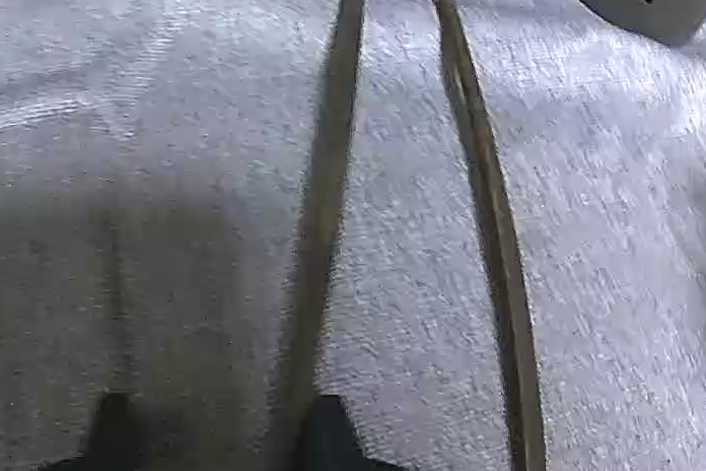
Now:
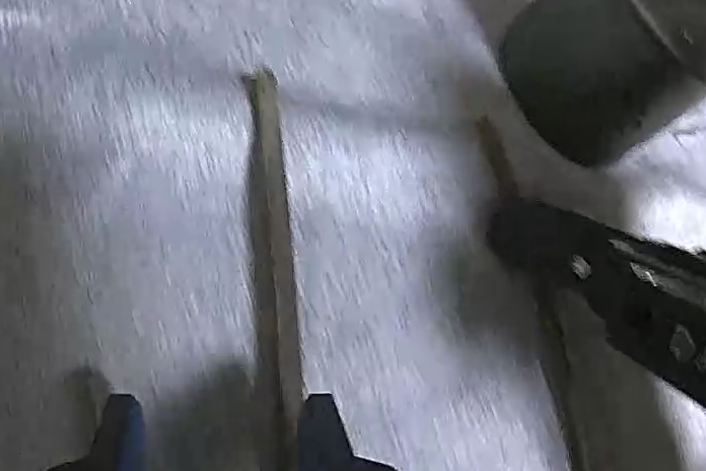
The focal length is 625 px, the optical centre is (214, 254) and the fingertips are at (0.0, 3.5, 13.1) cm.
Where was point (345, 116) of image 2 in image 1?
out of view
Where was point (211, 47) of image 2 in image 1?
out of view
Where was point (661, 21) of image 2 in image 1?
out of view
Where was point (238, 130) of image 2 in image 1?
[270, 9]
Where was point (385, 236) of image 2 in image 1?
[428, 91]
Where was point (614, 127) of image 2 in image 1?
out of view
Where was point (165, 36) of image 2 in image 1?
out of view
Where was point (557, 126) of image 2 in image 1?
[612, 0]
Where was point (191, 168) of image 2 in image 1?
[223, 42]
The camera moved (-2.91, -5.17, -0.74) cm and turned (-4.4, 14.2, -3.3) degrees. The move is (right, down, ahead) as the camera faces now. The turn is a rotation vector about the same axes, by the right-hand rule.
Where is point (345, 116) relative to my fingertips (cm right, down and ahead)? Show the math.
Match in image 1: out of view, so can't triangulate
Depth by eye ≈ 19.2 cm
Right of the camera ≈ 4.2 cm
Down from the camera ≈ -4.4 cm
Offset = (right, down, depth) − fingertips = (4.2, -4.4, 19.2) − (0.0, 3.5, 13.1) = (4.2, -7.9, 6.1) cm
Would the fingertips close on that exact spot? no
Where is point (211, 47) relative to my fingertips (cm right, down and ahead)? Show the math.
Match in image 1: out of view, so can't triangulate
Depth by eye ≈ 19.1 cm
Right of the camera ≈ -0.1 cm
Down from the camera ≈ -6.6 cm
Offset = (right, down, depth) − fingertips = (-0.1, -6.6, 19.1) − (0.0, 3.5, 13.1) = (-0.1, -10.1, 6.0) cm
Would the fingertips close on that exact spot? no
